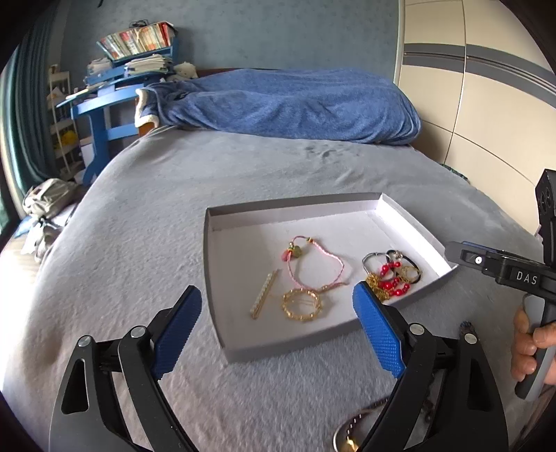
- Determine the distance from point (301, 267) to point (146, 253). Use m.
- Around 0.196 meters
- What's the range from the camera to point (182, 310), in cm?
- Around 8.6 centimeters
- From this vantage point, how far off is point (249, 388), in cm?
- Around 13.2 centimeters
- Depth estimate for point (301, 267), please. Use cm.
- Around 24.1 centimeters
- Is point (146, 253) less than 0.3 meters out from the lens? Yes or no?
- Yes
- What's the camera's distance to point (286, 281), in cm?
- Around 22.3 centimeters
